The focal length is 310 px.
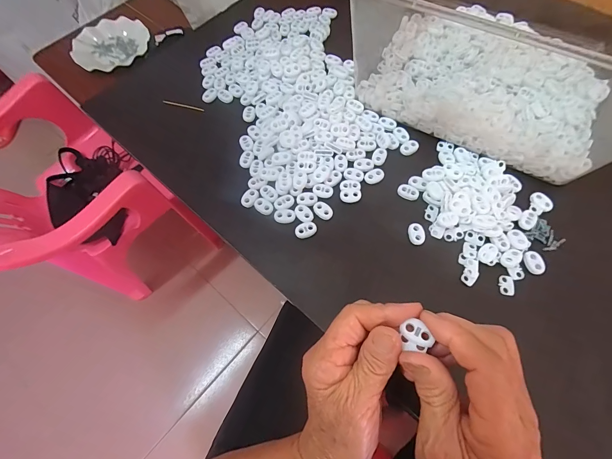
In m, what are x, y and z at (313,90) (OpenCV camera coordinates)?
(0.010, -0.176, 0.386)

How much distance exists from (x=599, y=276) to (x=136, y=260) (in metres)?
1.14

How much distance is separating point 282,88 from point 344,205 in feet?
0.58

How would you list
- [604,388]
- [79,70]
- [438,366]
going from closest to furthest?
[438,366] < [604,388] < [79,70]

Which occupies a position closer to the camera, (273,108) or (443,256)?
(443,256)

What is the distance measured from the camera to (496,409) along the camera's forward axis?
157 mm

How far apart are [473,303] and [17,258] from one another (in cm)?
78.7

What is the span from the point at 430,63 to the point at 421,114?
96 millimetres

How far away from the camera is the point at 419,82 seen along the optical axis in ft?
1.24

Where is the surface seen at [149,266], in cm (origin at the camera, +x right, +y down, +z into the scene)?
(-56.0, 13.2, 109.0)

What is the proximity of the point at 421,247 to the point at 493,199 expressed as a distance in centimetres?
8.8

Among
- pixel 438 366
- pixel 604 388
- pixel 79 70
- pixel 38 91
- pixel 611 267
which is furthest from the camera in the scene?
pixel 38 91

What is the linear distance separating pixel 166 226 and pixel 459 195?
999mm

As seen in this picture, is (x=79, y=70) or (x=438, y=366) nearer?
(x=438, y=366)

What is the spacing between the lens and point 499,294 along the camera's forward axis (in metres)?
0.29

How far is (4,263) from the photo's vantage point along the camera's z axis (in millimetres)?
581

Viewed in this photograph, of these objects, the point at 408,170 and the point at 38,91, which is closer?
the point at 408,170

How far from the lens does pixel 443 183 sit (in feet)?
1.05

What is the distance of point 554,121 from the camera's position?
345 millimetres

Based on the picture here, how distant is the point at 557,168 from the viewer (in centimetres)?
31.5

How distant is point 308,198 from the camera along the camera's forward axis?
33.1cm

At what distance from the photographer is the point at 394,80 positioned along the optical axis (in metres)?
0.38

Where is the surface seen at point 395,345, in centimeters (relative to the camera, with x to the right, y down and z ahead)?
(5.5, 7.1, 18.8)
